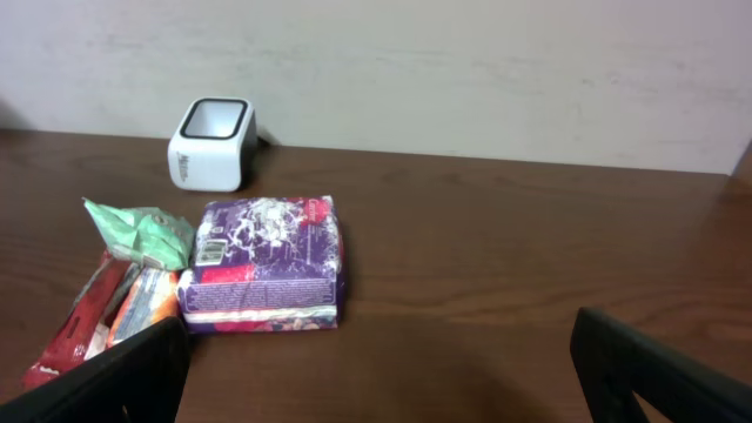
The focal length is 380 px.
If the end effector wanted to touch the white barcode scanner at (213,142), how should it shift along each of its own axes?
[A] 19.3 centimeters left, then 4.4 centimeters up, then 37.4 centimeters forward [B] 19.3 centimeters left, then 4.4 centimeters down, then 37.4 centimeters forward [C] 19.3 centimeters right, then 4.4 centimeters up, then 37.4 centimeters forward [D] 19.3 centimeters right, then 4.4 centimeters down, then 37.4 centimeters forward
[B] 19.3 centimeters left, then 4.4 centimeters down, then 37.4 centimeters forward
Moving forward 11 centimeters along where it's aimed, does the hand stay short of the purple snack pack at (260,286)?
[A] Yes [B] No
[A] Yes
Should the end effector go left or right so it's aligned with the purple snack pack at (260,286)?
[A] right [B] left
[B] left
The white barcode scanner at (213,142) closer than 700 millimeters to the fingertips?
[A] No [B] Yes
[B] Yes
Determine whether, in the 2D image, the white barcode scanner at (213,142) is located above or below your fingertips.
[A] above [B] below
[A] above
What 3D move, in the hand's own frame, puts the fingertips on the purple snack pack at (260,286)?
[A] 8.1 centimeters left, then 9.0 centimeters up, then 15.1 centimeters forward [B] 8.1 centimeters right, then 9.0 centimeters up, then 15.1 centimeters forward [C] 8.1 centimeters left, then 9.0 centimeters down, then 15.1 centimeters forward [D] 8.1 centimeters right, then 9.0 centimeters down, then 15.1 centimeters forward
[C] 8.1 centimeters left, then 9.0 centimeters down, then 15.1 centimeters forward
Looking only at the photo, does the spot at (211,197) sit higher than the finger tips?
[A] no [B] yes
[B] yes
